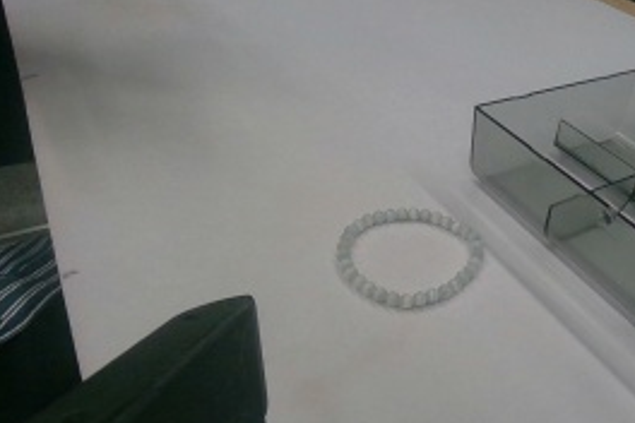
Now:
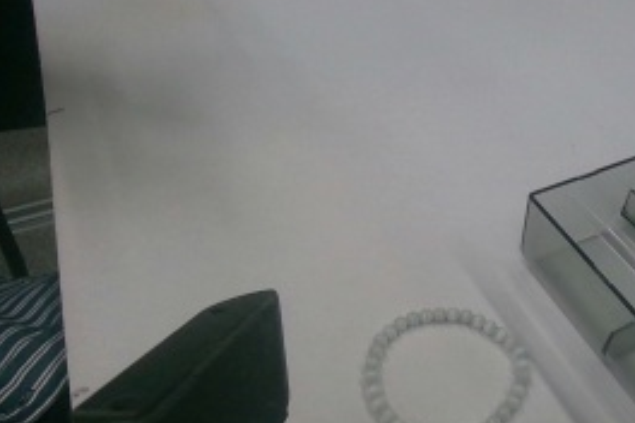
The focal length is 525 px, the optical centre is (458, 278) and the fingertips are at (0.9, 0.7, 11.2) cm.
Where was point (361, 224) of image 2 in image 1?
[328, 155]
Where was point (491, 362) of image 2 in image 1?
[449, 247]
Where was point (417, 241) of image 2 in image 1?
[378, 166]
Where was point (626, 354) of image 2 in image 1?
[566, 239]
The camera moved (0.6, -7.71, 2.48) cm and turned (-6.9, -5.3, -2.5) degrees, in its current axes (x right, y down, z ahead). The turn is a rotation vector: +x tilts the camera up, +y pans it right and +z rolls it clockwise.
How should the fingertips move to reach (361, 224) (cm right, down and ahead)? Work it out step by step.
In image 1: (328, 155)
Lens distortion: small
With the camera's turn undone = (328, 155) rotated by (6.9, 5.3, 2.5) degrees = (382, 84)
Disparity in y = 84 - 224 = -140 px
Pixels from centre = 84 - 278 = -194 px
Depth = (focal length * move down - pixels from centre * move ahead) / disparity = (525 * (-7.71) - (-194) * 2.48) / (-140) = (-4047.75 - (-481.12)) / (-140) = -3566.63 / (-140) = 25.5 cm
Right of the camera = (x - centre x) * depth / focal length = (361 - 458) * 25.5 / 525 = -4.7 cm
Down from the camera = (y - centre y) * depth / focal length = (224 - 278) * 25.5 / 525 = -2.6 cm
From the fingertips = (right, down, depth) - fingertips = (-4.7, -2.6, 25.5) - (0.9, 0.7, 11.2) = (-5.6, -3.3, 14.3) cm
If I closed now, would that point be between the fingertips? no
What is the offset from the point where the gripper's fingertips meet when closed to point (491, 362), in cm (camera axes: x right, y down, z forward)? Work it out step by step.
In image 1: (449, 247)
Lens distortion: small
With the camera's turn undone = (449, 247) rotated by (6.9, 5.3, 2.5) degrees = (501, 183)
Disparity in y = 183 - 362 = -179 px
Pixels from centre = 183 - 278 = -95 px
Depth = (focal length * move down - pixels from centre * move ahead) / disparity = (525 * (-7.71) - (-95) * 2.48) / (-179) = (-4047.75 - (-235.6)) / (-179) = -3812.15 / (-179) = 21.3 cm
Right of the camera = (x - centre x) * depth / focal length = (491 - 458) * 21.3 / 525 = 1.3 cm
Down from the camera = (y - centre y) * depth / focal length = (362 - 278) * 21.3 / 525 = 3.4 cm
From the fingertips = (right, down, depth) - fingertips = (1.3, 3.4, 21.3) - (0.9, 0.7, 11.2) = (0.4, 2.7, 10.1) cm
If I closed now, would that point be between the fingertips? no
